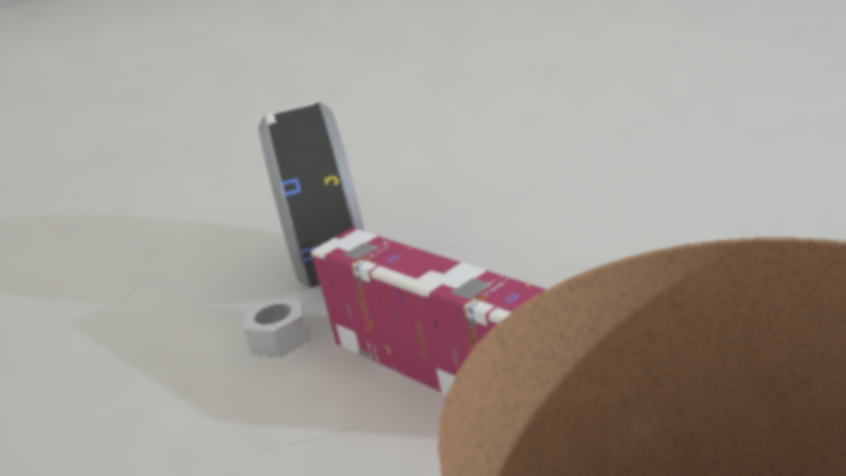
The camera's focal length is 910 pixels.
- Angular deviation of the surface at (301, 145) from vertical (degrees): 55
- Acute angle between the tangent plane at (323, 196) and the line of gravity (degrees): 20
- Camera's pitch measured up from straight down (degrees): 64
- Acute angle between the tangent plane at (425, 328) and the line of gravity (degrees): 0
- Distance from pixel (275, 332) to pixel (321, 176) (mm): 69
